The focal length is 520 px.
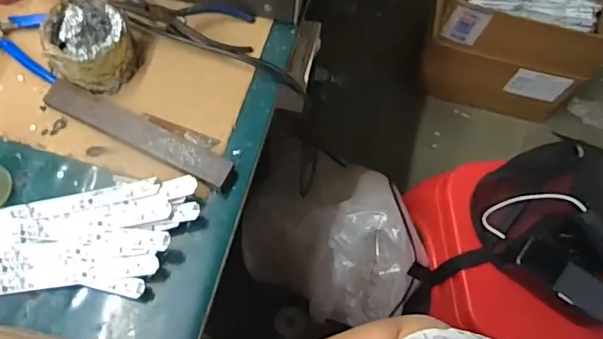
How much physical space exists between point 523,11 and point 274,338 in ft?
2.901

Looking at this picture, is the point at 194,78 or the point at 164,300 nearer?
the point at 164,300

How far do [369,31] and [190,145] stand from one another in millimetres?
1268

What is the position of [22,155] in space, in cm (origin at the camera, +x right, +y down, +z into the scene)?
(-28.6, -1.4, 50.4)

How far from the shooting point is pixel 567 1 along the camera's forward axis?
1208 millimetres

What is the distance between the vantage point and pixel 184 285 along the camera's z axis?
0.467m

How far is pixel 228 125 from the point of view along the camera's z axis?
0.531 metres

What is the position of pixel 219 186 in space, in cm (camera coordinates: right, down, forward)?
(-8.1, 1.7, 49.2)

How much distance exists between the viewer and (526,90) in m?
1.244

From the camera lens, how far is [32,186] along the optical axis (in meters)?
0.496

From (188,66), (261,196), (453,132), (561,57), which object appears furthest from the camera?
(453,132)

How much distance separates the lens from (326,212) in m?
0.814

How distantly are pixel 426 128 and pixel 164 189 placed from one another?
3.279ft

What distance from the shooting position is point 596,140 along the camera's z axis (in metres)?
1.368

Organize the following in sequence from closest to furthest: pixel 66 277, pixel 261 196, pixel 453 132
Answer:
1. pixel 66 277
2. pixel 261 196
3. pixel 453 132

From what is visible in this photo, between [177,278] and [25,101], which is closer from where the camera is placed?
[177,278]

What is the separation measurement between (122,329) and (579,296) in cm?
57.3

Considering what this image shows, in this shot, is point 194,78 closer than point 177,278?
No

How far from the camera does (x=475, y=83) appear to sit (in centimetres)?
131.0

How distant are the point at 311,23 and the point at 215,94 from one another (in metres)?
0.176

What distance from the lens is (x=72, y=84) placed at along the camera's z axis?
1.712ft

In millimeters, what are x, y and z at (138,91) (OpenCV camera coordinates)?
(-175, -82, 539)

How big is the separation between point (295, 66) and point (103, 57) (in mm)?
224
